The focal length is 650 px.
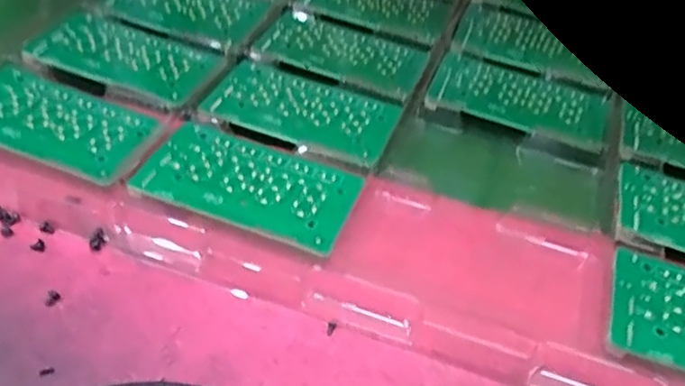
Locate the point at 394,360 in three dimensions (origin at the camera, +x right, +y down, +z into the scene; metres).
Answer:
(0.022, 0.070, 0.272)

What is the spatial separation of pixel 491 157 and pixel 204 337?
19.3 centimetres

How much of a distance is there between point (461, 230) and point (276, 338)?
0.360 feet

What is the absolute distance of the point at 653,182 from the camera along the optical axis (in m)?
0.352

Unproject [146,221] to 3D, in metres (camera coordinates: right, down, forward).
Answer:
(-0.093, 0.013, 0.310)

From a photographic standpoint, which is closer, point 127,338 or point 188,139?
point 127,338

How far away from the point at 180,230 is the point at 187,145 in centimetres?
5.6

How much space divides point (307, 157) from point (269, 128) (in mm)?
31

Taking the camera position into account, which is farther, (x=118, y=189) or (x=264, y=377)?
(x=118, y=189)

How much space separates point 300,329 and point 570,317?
0.400 feet

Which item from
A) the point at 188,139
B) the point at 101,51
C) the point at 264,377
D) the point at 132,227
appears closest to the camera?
the point at 264,377

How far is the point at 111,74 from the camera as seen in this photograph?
0.383 m

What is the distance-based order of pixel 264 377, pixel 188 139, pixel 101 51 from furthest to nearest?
pixel 101 51 > pixel 188 139 > pixel 264 377

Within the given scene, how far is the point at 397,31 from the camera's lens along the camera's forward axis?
0.451 meters

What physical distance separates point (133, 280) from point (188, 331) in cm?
3.9

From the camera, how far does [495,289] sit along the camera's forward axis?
11.97 inches

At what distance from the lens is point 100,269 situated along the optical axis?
302 mm

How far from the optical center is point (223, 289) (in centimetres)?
29.3

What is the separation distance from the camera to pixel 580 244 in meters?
0.320

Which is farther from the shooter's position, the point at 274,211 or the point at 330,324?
the point at 274,211

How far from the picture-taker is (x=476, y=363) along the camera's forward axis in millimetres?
275

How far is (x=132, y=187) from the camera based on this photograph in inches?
12.55

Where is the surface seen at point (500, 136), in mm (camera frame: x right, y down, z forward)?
(93, -33, 385)
